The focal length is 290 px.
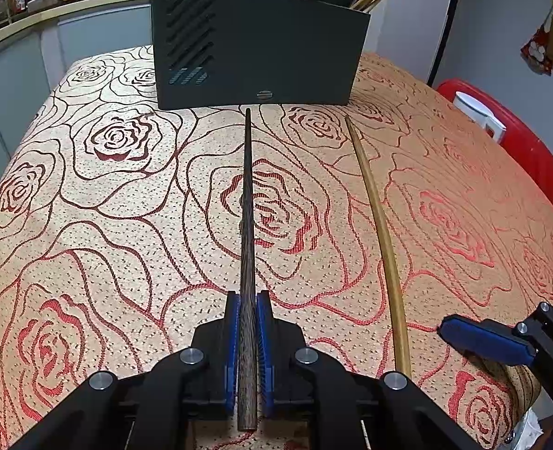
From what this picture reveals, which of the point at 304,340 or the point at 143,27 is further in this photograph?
the point at 143,27

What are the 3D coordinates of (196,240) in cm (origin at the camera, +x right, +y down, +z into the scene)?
(-4.3, 0.8, 15.1)

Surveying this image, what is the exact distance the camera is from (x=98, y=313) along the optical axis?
4.43 inches

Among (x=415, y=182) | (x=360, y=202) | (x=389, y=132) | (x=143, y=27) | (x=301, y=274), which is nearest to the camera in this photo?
(x=301, y=274)

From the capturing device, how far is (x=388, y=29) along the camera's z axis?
78.7 cm

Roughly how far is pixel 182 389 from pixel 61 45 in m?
1.213

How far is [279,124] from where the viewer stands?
0.816 feet

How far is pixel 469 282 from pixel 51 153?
338 mm

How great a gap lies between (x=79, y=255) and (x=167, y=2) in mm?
202

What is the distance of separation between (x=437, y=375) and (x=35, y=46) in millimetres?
1267

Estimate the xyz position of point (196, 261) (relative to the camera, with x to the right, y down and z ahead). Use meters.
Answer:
(-0.040, 0.019, 0.142)

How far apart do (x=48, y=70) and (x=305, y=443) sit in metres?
1.289

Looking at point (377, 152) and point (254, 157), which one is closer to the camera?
point (254, 157)

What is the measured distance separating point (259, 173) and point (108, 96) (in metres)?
0.213

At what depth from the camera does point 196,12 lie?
0.600 ft

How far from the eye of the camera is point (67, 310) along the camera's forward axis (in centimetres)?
10.9

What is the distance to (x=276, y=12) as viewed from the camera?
0.663 ft

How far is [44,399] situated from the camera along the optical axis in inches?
3.04

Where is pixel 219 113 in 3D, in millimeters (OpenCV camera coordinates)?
(-51, -103, 248)

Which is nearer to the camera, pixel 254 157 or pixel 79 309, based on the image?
pixel 79 309

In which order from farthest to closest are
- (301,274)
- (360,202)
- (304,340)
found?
(360,202) > (301,274) > (304,340)

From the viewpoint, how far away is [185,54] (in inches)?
8.25

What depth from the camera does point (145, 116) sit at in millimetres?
231
